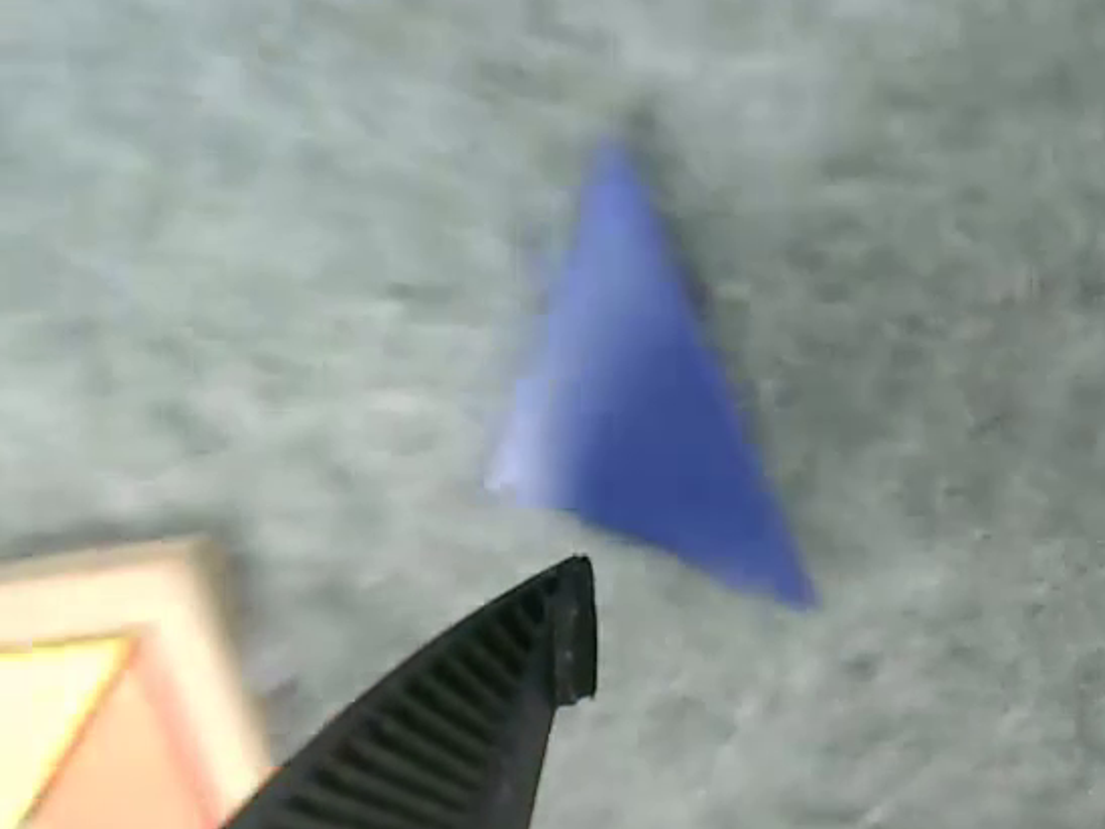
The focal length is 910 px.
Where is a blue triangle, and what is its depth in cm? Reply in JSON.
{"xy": [626, 434], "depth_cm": 13.8}
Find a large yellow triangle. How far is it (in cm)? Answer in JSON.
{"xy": [51, 684], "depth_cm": 14.7}
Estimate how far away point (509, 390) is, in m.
0.136
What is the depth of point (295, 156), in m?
0.128
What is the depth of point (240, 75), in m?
0.125
